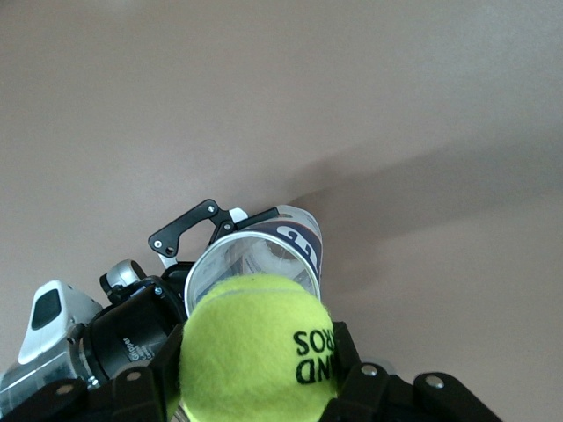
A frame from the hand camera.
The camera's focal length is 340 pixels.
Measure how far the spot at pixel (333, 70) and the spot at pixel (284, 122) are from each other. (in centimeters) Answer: 7.3 cm.
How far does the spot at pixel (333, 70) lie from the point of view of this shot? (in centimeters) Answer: 34.2 cm.
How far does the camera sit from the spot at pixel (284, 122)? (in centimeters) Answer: 36.9 cm.
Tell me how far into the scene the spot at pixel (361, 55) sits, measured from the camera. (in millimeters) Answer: 332 mm.
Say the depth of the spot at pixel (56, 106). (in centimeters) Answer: 43.2 cm.
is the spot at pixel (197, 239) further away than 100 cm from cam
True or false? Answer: False.
